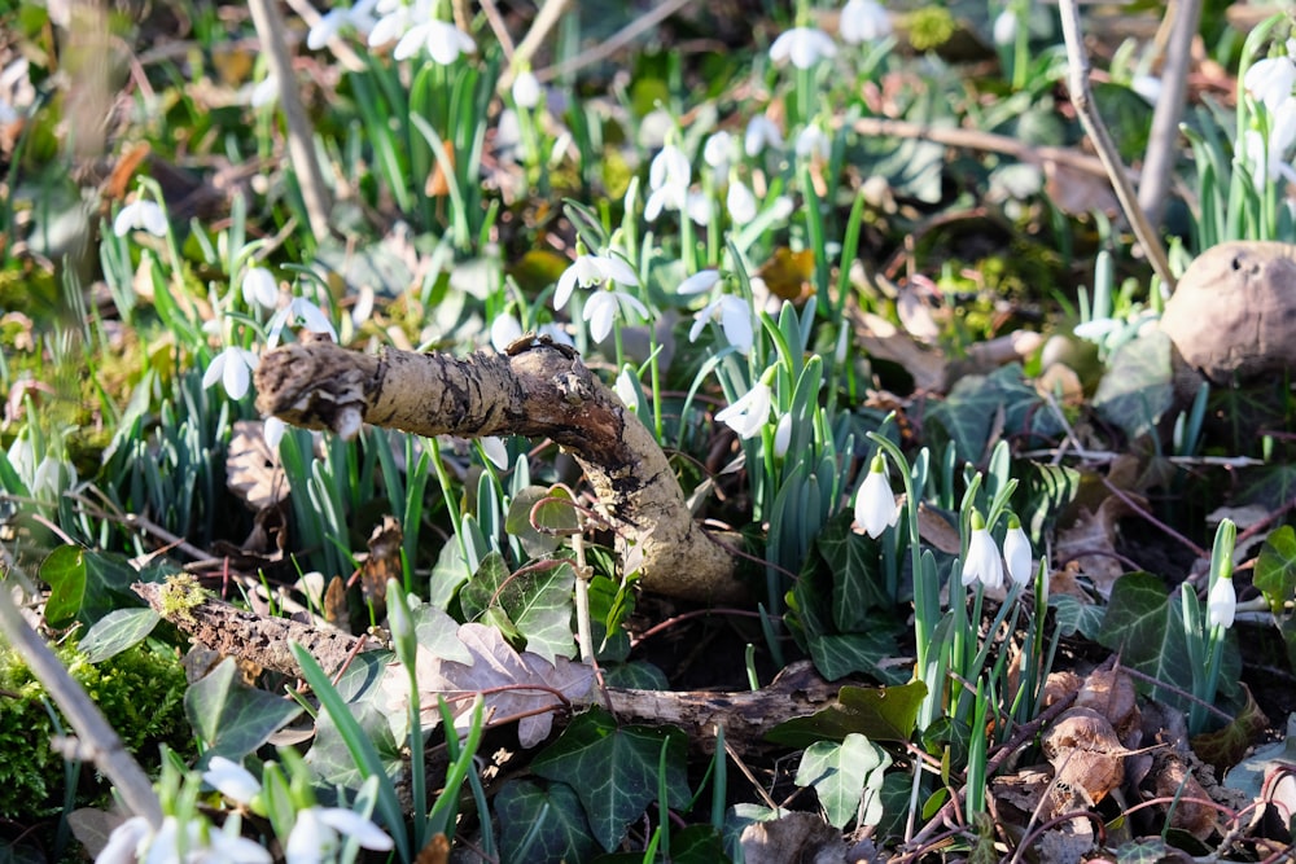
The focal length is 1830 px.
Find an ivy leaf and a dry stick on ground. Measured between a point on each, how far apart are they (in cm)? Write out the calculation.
Ivy leaf: at (616, 770), depth ≈ 63.6 cm
Dry stick on ground: at (621, 702), depth ≈ 66.4 cm
Offset across the image ≈ 1.9 cm
Depth offset = 66.4 − 63.6 = 2.8 cm
Straight-line distance = √(offset across the image² + depth offset²) = √(1.9² + 2.8²) = 3.4 cm
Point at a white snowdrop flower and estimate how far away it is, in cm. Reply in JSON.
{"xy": [592, 275], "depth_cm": 71.0}
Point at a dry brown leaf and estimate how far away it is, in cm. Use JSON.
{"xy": [490, 680], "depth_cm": 64.5}
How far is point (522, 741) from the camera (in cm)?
63.7
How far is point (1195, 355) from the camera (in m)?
0.843
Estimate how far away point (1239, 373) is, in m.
0.843
